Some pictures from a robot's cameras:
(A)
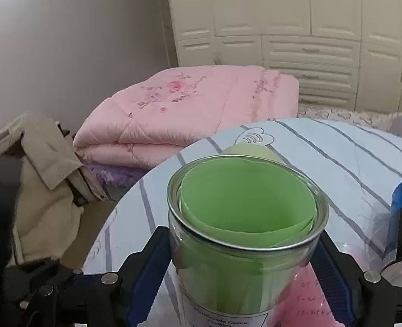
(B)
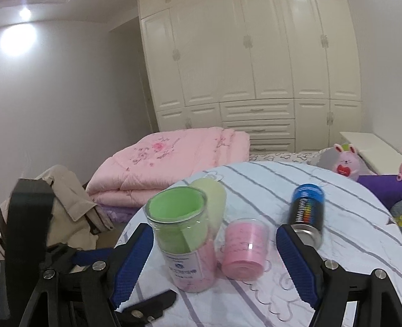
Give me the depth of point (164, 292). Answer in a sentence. In this image, the depth of point (164, 292) is roughly 12.6 cm.
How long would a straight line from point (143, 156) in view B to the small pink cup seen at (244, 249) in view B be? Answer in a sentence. In the real scene, point (143, 156) in view B and the small pink cup seen at (244, 249) in view B are separated by 106.4 cm, point to point.
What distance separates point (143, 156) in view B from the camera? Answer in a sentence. The estimated depth of point (143, 156) in view B from the camera is 118.0 cm.
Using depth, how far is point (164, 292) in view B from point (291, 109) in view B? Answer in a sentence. distance from point (164, 292) in view B to point (291, 109) in view B is roughly 199.6 cm
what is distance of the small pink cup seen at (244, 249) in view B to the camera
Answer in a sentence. In camera coordinates, the small pink cup seen at (244, 249) in view B has a depth of 21.1 cm.
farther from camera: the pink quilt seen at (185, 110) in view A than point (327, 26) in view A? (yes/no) no
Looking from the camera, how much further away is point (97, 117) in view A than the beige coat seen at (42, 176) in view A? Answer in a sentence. The depth offset of point (97, 117) in view A relative to the beige coat seen at (42, 176) in view A is 37.7 cm.
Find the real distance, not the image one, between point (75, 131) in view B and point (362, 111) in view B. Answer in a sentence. The actual distance between point (75, 131) in view B and point (362, 111) in view B is close to 345.5 cm.
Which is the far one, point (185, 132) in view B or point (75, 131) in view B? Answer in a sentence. For point (185, 132) in view B versus point (75, 131) in view B, the deeper object is point (75, 131) in view B.
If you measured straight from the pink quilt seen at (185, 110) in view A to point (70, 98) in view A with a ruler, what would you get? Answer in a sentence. A straight line from the pink quilt seen at (185, 110) in view A to point (70, 98) in view A would be 195.0 cm long.
